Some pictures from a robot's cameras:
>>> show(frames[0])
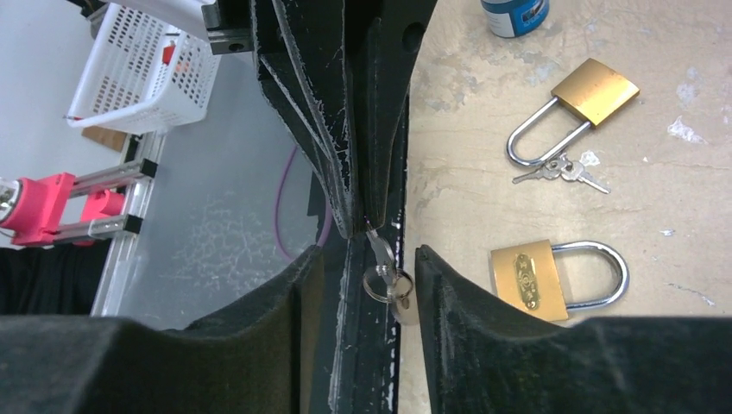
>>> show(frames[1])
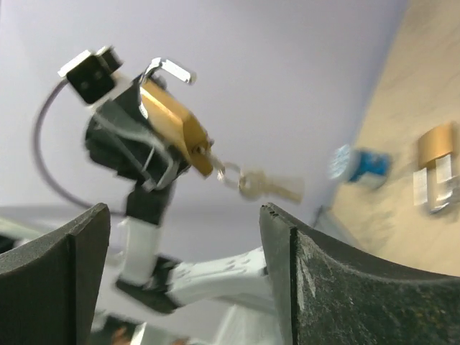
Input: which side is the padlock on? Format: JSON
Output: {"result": "right"}
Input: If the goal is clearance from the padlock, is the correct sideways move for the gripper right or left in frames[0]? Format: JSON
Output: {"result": "left"}
